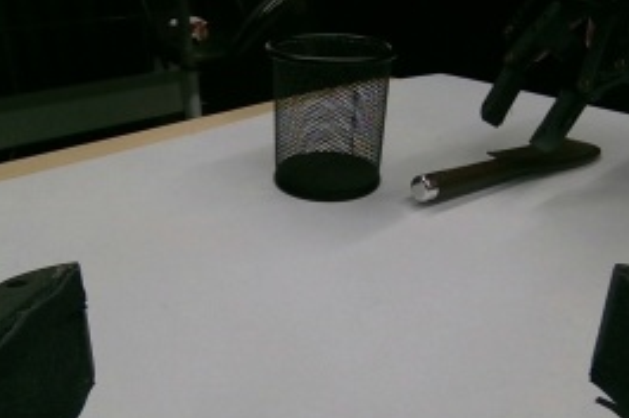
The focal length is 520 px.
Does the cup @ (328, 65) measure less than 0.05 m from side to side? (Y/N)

N

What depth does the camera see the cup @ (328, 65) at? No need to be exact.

Maybe 32 cm.

